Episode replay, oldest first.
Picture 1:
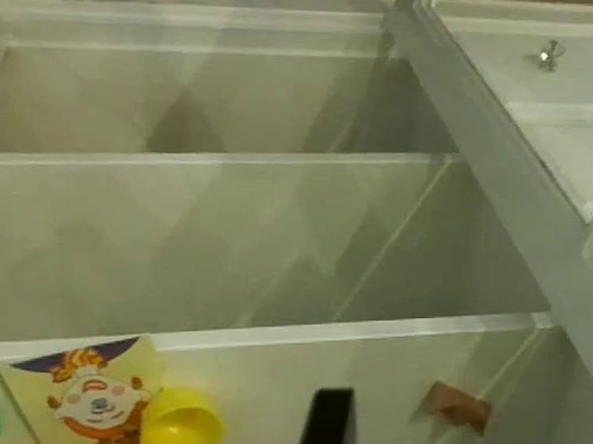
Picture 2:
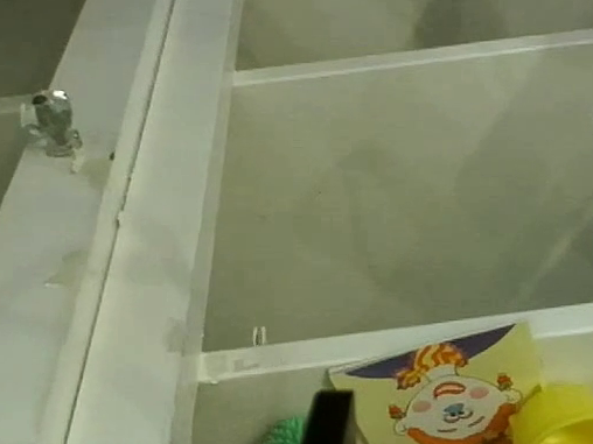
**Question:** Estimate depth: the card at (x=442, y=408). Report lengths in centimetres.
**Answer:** 44.3 cm

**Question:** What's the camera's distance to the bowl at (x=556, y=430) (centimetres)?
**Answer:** 40.2 cm

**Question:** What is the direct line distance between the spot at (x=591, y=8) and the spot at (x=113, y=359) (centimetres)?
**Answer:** 70.3 cm

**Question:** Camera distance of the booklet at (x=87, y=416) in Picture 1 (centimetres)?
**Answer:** 65.5 cm

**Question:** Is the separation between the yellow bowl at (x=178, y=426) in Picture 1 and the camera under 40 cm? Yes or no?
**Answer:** no

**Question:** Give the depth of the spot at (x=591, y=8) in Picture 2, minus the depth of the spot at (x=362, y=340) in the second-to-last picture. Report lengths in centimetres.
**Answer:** 26.0 cm

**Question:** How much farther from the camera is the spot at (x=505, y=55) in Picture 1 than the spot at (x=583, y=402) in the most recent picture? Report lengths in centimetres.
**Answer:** 64.4 cm

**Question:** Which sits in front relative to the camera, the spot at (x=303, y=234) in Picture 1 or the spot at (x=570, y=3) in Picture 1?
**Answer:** the spot at (x=303, y=234) in Picture 1

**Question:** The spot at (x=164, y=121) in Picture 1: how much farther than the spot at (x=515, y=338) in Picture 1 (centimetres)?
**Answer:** 49.7 cm

